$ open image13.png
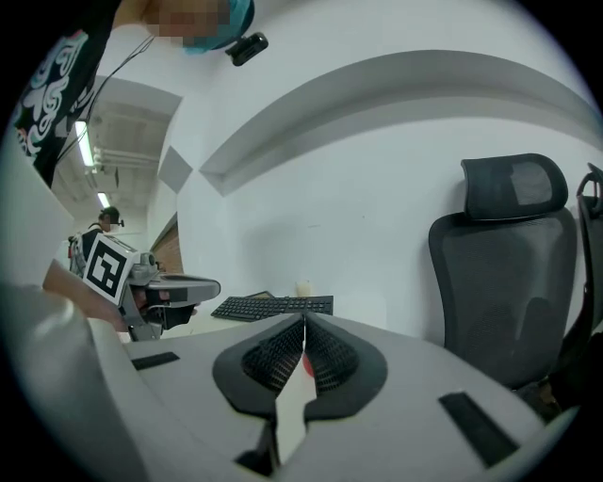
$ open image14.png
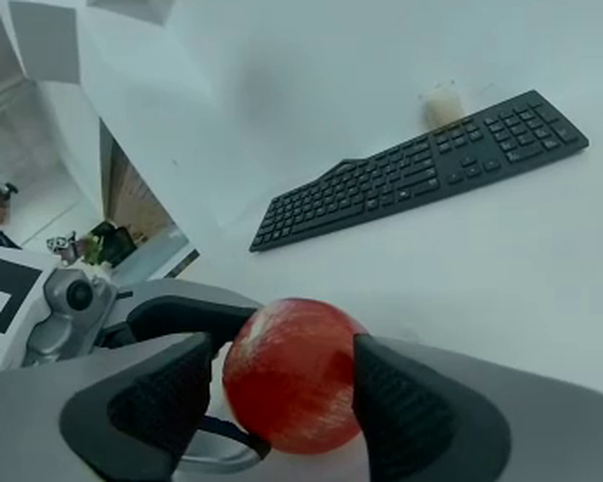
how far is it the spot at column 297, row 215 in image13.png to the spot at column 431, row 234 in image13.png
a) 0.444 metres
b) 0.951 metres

a) 0.444 metres

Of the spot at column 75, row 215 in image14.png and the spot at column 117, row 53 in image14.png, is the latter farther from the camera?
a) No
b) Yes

a) No

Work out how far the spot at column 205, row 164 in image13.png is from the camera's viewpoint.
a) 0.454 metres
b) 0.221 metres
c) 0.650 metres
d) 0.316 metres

c) 0.650 metres

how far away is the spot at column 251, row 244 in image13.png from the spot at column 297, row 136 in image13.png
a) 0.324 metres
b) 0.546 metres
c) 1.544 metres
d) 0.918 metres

b) 0.546 metres

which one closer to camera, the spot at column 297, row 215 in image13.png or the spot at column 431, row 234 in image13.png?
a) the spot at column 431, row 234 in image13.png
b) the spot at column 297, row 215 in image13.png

a) the spot at column 431, row 234 in image13.png

